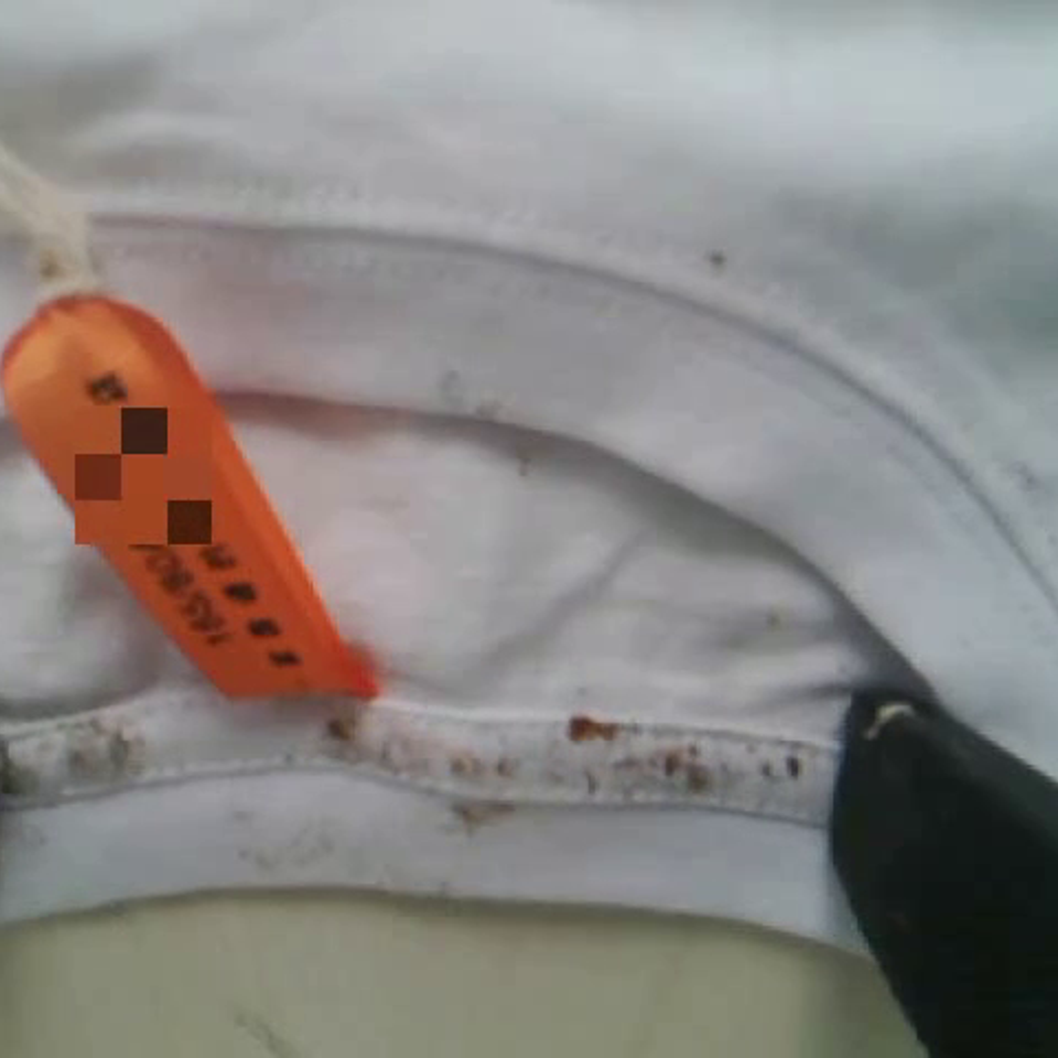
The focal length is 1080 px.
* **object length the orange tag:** 5 cm
